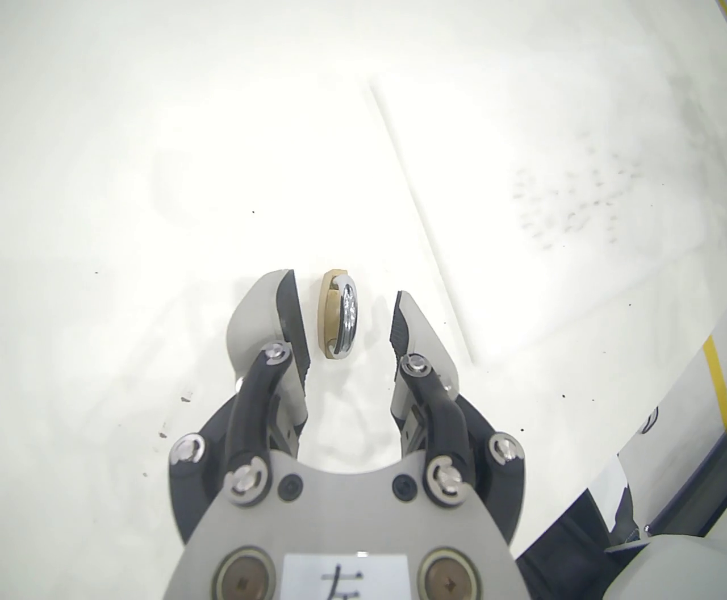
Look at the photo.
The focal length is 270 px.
What's the camera's distance to point x=361, y=115, in cm? -> about 16.5 centimeters
Estimate the real-world distance between point x=122, y=274 and point x=168, y=300. Report lengths in cm. -> about 2.7 centimeters
The white table at x=171, y=142 is further than point x=271, y=380 by how much, in cm? -> about 6.6 centimeters
